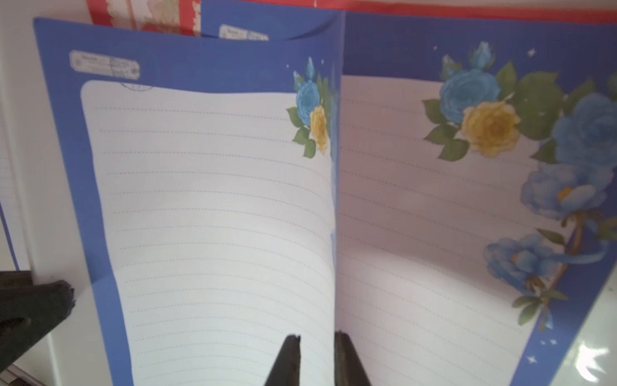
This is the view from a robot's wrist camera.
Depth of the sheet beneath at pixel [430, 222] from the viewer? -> 0.114 m
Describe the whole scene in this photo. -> Sheets of lined paper with blue borders and printed blue and yellow flowers lie over one another, and the one on the left is curled along its right side. Something with red and white on it shows along the top. Dark gripper parts are visible at the left and bottom edges.
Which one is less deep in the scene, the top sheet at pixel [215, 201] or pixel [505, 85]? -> Pixel [505, 85]
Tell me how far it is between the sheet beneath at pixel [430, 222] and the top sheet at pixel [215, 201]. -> 0.104 m
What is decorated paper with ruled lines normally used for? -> Writing letters or notes
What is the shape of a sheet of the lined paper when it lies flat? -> It is rectangular.
